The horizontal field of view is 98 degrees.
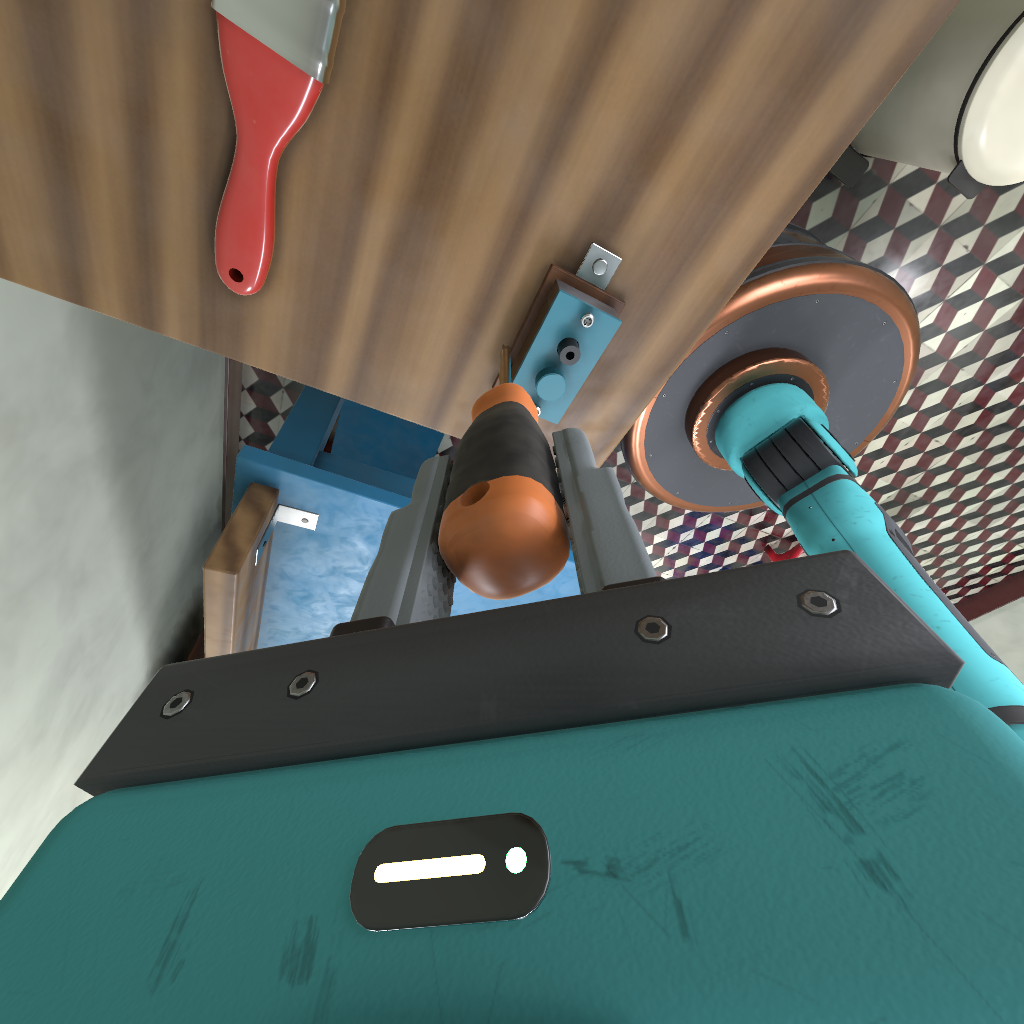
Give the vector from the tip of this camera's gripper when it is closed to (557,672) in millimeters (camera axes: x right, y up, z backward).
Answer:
(8, -36, 95)

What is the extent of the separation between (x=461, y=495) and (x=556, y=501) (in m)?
0.03

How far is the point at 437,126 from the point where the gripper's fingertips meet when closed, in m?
0.22

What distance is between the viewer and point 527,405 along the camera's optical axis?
6.71 inches

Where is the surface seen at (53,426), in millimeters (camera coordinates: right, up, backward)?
(-635, 118, -612)

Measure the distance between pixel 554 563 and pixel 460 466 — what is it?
0.04 metres

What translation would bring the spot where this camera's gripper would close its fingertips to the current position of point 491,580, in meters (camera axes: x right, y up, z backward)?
(-0.003, -0.032, 0.044)

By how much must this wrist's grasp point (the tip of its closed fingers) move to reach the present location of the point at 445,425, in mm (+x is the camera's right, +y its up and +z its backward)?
(-56, 60, -230)

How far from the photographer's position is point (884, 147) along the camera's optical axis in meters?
0.85

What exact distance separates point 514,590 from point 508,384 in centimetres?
9.6

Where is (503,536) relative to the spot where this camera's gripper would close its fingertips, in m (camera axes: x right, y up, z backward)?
(0.000, -0.021, 0.051)

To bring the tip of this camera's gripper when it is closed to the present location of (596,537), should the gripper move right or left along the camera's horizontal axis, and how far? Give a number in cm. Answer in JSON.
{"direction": "right", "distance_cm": 2.0}

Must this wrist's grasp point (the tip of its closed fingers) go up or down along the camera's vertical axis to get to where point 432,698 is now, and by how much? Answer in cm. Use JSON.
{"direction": "down", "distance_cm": 3.9}

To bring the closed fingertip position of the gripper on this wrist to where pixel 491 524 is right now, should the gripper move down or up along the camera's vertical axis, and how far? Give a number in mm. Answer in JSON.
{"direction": "down", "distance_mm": 18}

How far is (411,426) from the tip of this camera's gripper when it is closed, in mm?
1180

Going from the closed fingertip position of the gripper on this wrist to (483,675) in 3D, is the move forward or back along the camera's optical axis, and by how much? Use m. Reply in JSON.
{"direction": "back", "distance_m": 0.093}

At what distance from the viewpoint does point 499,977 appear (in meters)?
0.04

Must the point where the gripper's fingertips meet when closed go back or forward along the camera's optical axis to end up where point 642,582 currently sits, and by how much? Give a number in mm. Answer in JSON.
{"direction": "back", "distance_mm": 72}

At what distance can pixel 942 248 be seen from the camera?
112.2 cm

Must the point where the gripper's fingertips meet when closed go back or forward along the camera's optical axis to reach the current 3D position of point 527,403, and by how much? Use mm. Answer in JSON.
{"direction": "forward", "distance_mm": 20}
